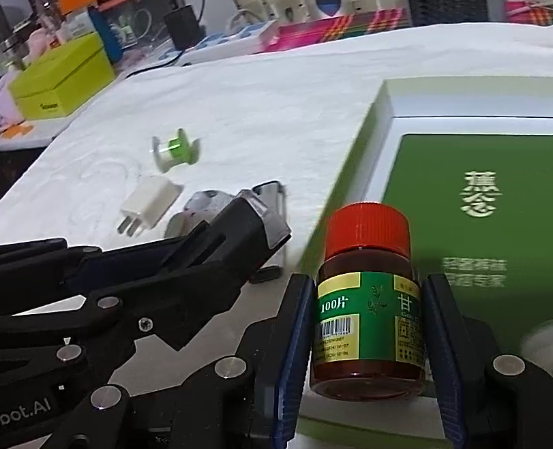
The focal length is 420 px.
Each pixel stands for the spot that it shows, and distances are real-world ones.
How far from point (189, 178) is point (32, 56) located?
978 millimetres

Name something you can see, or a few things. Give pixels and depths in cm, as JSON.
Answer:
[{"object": "brown pill bottle", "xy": [367, 317], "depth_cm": 10.1}, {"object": "cluttered table", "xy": [59, 64], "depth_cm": 68.7}]

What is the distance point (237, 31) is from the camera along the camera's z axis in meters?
0.609

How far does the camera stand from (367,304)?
0.339 ft

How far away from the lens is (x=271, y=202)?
270 mm

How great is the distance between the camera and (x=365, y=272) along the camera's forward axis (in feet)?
0.356

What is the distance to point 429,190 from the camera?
240 mm

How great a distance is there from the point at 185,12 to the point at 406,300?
25.42 inches

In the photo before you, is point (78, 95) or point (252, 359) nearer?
point (252, 359)

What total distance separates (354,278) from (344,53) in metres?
0.377

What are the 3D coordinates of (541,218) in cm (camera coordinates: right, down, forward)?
(14.1, -0.1, 19.3)

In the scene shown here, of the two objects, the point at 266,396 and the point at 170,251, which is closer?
the point at 266,396

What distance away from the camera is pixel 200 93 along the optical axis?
1.576 feet

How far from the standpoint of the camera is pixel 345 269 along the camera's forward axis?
11.2cm

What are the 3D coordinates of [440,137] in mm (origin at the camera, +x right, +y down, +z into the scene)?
(113, -60, 272)

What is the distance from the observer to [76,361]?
89mm

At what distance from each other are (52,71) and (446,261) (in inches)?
30.16
